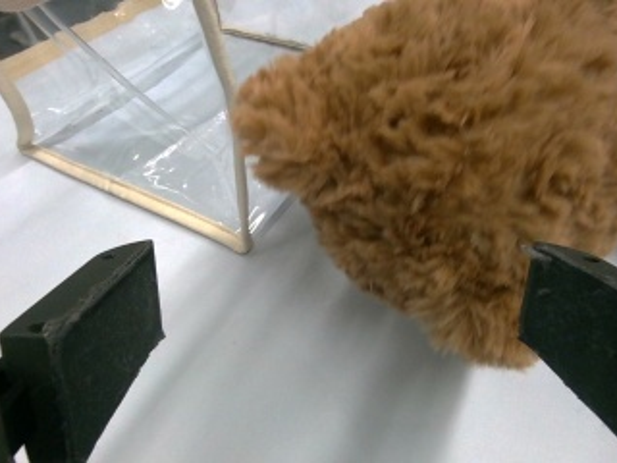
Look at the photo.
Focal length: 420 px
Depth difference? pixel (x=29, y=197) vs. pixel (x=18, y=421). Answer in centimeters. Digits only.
22.2
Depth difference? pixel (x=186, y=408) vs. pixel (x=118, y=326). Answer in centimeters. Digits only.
11.8
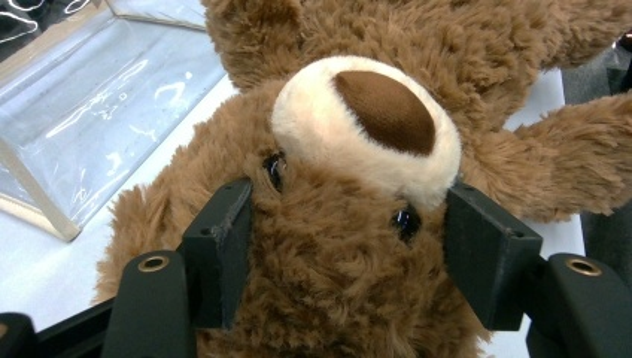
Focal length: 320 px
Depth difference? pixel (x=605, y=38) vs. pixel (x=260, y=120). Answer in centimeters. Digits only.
8.2
